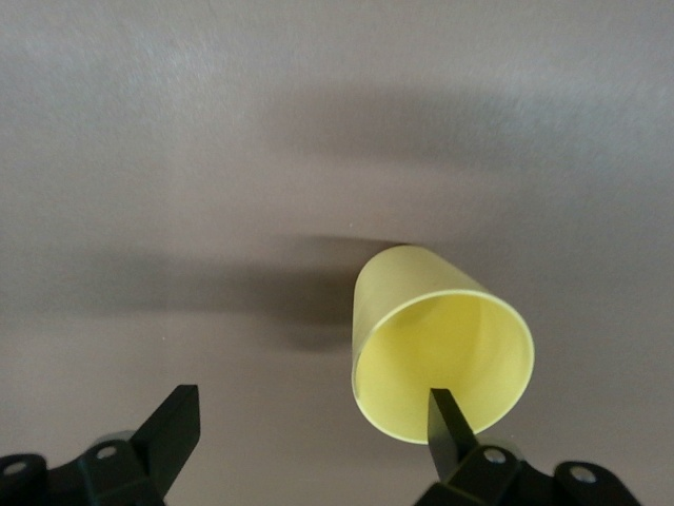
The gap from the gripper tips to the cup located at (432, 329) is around 0.094 m.
